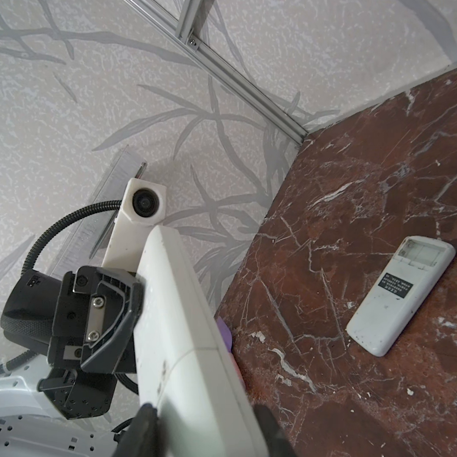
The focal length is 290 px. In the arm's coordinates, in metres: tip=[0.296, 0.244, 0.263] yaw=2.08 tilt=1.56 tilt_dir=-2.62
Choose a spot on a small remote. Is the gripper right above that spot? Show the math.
Small remote: at (413, 271)
Spot straight below the gripper: right of the image
Error right in the image ~ 0.074 m (measured parallel to the ground, though from here the point appears left of the landing spot)
Error up in the image ~ 0.206 m
Image right, in the arm's axes = (cos(yaw), sin(yaw)) = (cos(2.08), sin(2.08)) = (-0.487, 0.873)
Image up, in the arm's axes = (-sin(yaw), cos(yaw)) = (-0.873, -0.487)
Move = error right * image right + error up * image up = 0.074 * (-0.487, 0.873) + 0.206 * (-0.873, -0.487) = (-0.216, -0.036) m
Goal = tip + move = (0.296, 0.244) + (-0.216, -0.036) = (0.080, 0.208) m
Distance to move = sqrt((-0.216)**2 + (-0.036)**2) = 0.219 m
Lined up (within 0.02 m)? 0.219 >= 0.02, so no
